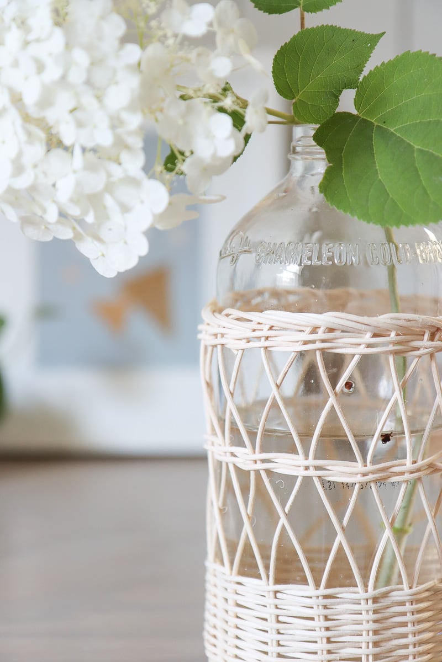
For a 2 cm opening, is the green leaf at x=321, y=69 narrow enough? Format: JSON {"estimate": false}
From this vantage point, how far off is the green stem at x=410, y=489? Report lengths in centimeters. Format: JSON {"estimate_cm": 42.8}
